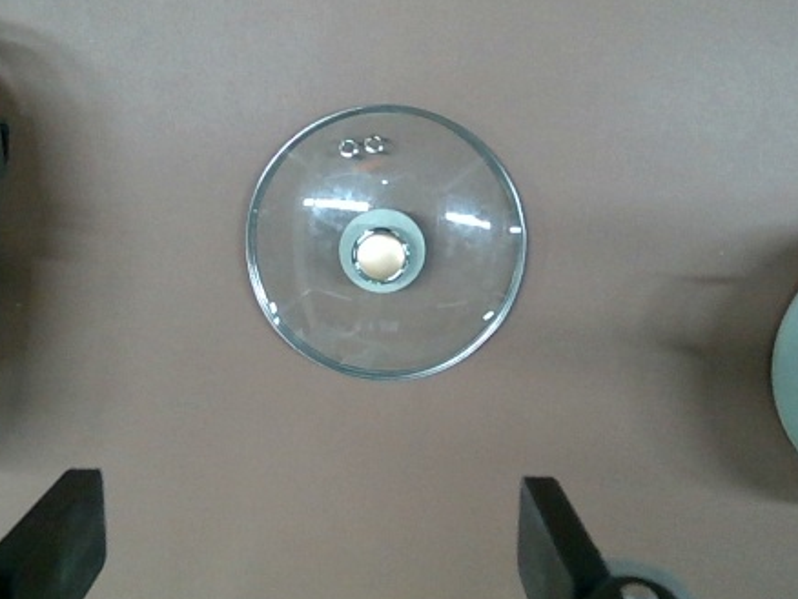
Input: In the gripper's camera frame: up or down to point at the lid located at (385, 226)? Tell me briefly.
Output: Direction: up.
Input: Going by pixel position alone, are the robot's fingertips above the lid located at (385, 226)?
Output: No.
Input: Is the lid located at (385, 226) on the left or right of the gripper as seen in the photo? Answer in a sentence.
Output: I'm going with right.
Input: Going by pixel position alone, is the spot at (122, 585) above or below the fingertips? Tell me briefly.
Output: In the frame, the spot at (122, 585) is below the fingertips.
